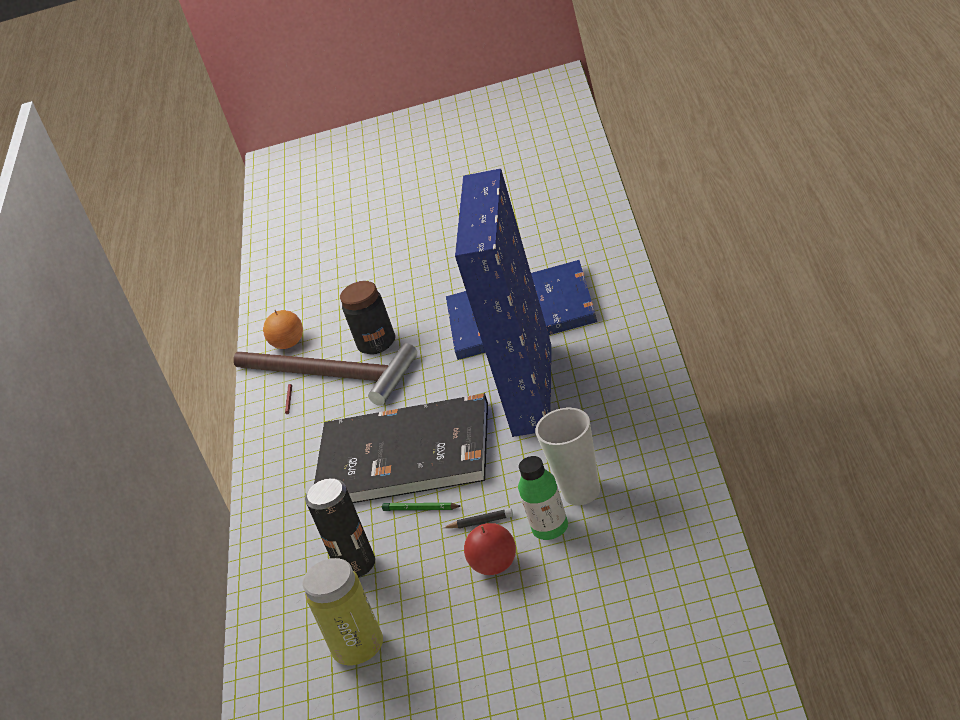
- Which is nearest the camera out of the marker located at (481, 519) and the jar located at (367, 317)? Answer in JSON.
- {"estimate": "marker"}
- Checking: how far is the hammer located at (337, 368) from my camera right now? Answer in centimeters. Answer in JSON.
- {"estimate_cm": 233}
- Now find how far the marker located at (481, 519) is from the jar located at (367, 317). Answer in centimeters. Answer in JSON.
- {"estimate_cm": 44}
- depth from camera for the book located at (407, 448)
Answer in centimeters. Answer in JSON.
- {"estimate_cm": 215}
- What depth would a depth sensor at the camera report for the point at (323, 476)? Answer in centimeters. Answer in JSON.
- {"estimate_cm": 214}
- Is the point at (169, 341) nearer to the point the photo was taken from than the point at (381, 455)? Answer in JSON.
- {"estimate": false}
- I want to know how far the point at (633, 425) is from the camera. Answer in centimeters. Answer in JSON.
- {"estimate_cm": 210}
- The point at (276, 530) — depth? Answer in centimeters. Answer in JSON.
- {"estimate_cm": 211}
